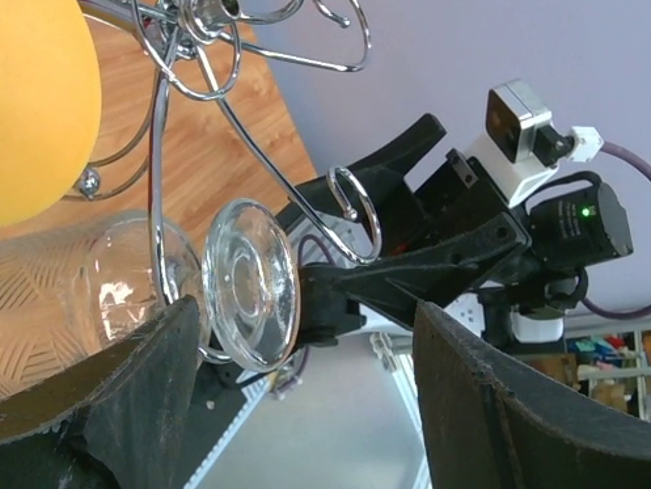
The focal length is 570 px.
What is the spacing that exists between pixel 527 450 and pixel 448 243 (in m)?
0.300

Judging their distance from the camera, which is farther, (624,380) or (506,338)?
(624,380)

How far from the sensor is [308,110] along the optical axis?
2.903ft

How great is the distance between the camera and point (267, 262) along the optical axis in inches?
7.35

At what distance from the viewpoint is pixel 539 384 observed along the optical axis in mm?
92

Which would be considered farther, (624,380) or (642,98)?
(624,380)

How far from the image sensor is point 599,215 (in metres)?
0.406

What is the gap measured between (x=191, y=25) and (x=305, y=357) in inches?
24.42

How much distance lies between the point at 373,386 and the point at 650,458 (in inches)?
36.05

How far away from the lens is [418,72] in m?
0.795

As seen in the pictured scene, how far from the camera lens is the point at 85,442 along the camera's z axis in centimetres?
7.0

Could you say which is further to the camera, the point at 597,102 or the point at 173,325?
the point at 597,102

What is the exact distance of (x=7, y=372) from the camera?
0.619ft

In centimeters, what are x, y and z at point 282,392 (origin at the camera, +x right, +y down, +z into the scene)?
(-5.6, 18.8, 72.0)

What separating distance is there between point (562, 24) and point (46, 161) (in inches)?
28.18

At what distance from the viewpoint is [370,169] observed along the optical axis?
0.413 metres

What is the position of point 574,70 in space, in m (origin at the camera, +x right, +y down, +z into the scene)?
(0.314, -0.221, 0.720)
